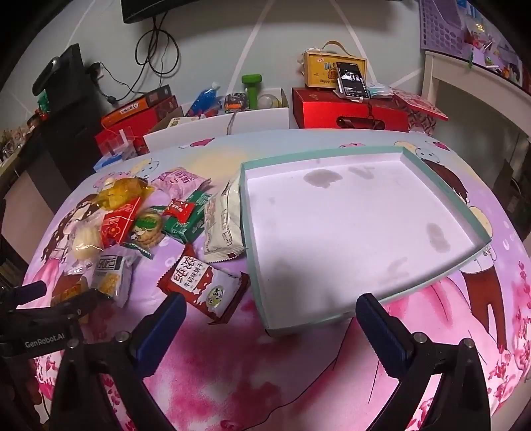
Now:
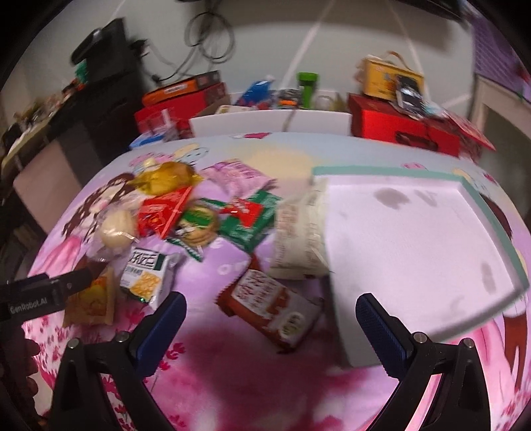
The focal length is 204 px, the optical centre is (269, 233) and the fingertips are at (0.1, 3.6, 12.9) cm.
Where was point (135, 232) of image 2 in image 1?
[100, 244]
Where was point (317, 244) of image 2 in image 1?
[230, 226]
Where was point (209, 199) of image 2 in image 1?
[157, 206]
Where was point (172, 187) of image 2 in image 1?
[125, 200]
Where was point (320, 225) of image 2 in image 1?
[233, 210]
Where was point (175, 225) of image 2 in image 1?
[130, 232]
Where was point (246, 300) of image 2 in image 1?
[181, 281]
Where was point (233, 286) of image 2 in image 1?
[171, 272]
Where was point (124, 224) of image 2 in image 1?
[91, 238]
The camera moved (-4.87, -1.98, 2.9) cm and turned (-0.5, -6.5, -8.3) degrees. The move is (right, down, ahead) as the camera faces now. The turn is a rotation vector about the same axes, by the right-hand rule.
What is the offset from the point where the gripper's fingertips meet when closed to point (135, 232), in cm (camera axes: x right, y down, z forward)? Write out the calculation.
Match in image 1: (100, 244)
Lens distortion: too large to triangulate
Estimated depth ≈ 22.2 cm
Right of the camera ≈ -17.3 cm
Down from the camera ≈ -0.1 cm
From the fingertips = (right, down, depth) − fingertips = (-17.3, -0.1, 22.2) − (0.1, 3.6, 12.9) = (-17.4, -3.7, 9.3) cm
If I closed now, would that point be between the fingertips? no
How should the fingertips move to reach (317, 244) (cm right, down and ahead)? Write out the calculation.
Match in image 1: (230, 226)
Lens distortion: small
Corrected for the turn = (230, 226) rotated by (0.5, 6.5, 8.3) degrees = (255, 221)
Disparity in x = 255 − 317 = -62 px
Pixels from centre = 255 − 269 = -14 px
Depth = (focal length × move right − pixels from centre × move ahead) ÷ disparity = (204 × (-4.87) − (-14) × 2.9) ÷ (-62) = (-993.48 − (-40.6)) ÷ (-62) = -952.88 ÷ (-62) = 15.4 cm
Right of the camera = (x − centre x) × depth ÷ focal length = (317 − 269) × 15.4 ÷ 204 = 3.6 cm
Down from the camera = (y − centre y) × depth ÷ focal length = (244 − 233) × 15.4 ÷ 204 = 0.8 cm
From the fingertips = (right, down, depth) − fingertips = (3.6, 0.8, 15.4) − (0.1, 3.6, 12.9) = (3.5, -2.8, 2.5) cm
If I closed now, would that point be between the fingertips? no
